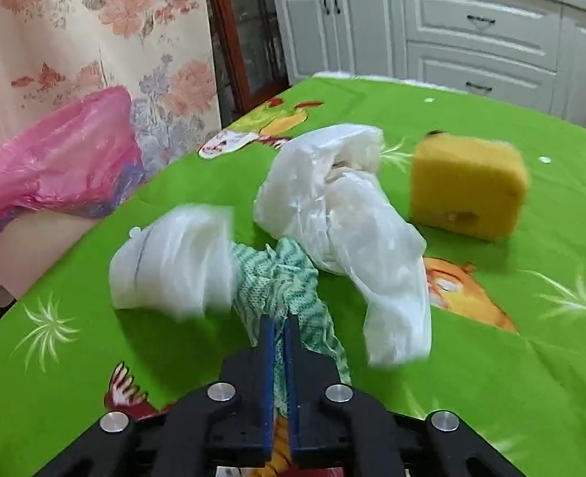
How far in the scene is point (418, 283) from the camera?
0.11m

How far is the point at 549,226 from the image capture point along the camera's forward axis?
0.574 feet

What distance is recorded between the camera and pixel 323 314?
0.14 m

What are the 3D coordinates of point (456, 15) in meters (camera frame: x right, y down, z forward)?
(0.734, -0.980, 1.131)

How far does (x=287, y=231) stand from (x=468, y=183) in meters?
0.10

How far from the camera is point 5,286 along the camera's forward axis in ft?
0.70

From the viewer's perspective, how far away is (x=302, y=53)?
175.4cm

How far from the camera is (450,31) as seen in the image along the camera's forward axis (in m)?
1.20

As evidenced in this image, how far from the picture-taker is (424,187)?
0.569 feet

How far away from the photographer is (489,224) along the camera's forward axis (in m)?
0.17

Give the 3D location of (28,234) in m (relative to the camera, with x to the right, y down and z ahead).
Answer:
(-0.205, -0.004, 0.205)

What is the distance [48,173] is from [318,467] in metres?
0.25

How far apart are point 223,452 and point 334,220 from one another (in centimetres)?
10.0

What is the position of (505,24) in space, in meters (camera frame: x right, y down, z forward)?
(0.917, -0.906, 1.012)

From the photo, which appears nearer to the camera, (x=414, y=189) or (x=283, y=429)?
(x=283, y=429)

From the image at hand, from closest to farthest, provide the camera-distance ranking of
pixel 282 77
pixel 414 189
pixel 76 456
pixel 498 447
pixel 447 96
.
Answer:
pixel 76 456, pixel 498 447, pixel 414 189, pixel 447 96, pixel 282 77

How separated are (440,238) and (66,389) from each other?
9.13 inches

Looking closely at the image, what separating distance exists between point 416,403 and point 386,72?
1.75 m

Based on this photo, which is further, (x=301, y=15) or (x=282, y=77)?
(x=282, y=77)

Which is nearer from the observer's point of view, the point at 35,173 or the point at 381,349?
the point at 381,349

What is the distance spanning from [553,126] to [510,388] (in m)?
0.30

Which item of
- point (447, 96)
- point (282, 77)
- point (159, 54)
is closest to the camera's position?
point (447, 96)

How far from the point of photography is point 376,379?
0.13m
